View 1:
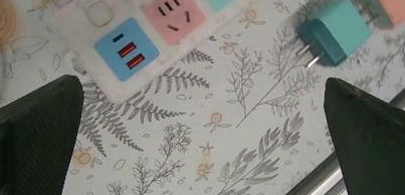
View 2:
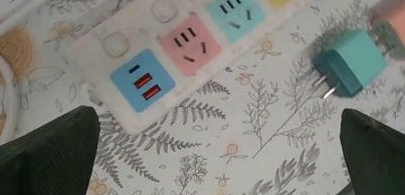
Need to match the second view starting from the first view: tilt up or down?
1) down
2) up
2
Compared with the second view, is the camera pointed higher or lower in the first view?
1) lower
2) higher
1
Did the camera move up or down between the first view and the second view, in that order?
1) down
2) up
2
